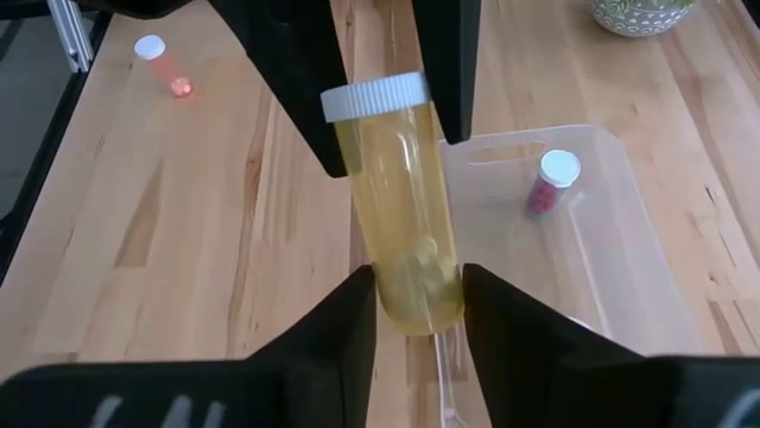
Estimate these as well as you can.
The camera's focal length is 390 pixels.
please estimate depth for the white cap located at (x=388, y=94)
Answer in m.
0.085 metres
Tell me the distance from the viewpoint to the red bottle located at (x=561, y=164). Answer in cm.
26.7 centimetres
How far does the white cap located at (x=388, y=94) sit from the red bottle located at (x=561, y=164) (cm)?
21.9 centimetres
